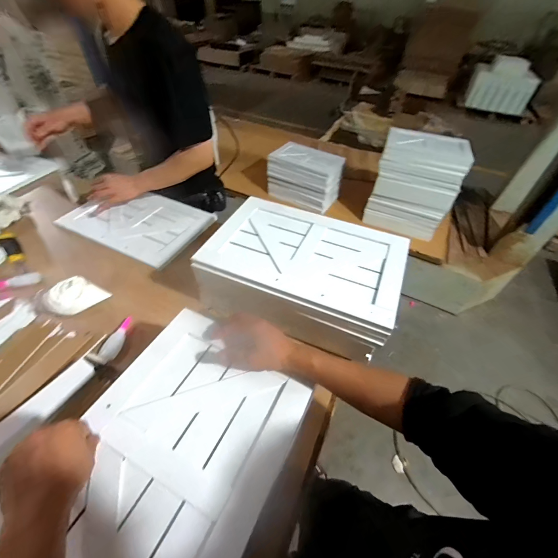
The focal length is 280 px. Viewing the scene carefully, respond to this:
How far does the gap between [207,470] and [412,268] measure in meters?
1.69

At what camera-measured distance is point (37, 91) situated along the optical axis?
104.3cm

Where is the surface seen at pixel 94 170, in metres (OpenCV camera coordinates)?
(-0.899, -0.527, 1.371)

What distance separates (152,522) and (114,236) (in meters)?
0.76

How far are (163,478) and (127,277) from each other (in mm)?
551

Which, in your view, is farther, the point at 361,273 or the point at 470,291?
the point at 470,291

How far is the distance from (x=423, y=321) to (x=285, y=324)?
134.4cm

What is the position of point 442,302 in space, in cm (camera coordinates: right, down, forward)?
(101.1, 14.4, 170.4)

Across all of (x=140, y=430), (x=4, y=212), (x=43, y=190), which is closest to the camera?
(x=140, y=430)

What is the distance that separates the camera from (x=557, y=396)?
1.37 meters

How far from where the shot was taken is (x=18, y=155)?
111.1 cm

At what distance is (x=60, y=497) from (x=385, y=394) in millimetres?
356

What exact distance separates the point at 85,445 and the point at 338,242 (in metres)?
0.55

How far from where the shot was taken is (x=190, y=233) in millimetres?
862

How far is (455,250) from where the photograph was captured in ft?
5.59

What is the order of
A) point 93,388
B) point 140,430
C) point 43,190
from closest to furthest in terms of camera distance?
point 140,430
point 93,388
point 43,190

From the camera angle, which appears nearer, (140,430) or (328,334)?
(140,430)

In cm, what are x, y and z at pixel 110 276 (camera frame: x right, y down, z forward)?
(-45.7, -0.7, 75.8)

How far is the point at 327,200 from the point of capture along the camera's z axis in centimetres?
177.8

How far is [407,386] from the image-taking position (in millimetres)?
352

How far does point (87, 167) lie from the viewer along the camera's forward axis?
1327 mm

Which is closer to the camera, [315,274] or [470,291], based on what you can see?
[315,274]

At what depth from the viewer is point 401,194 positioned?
1.59 metres
